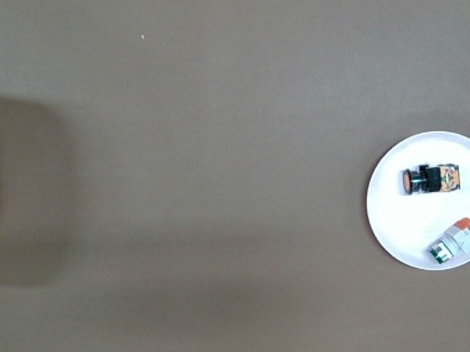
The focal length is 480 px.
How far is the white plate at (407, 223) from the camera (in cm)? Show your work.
Physical size ≈ 18.3 cm
Opposite edges: (437, 132), (437, 269)
Apparent size = 269 − 132 = 137 px
Depth = focal length × physical size / apparent size = 480 × 18.3 / 137 = 64.1 cm
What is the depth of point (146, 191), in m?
0.653
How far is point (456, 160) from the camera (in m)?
0.638
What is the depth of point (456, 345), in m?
0.666
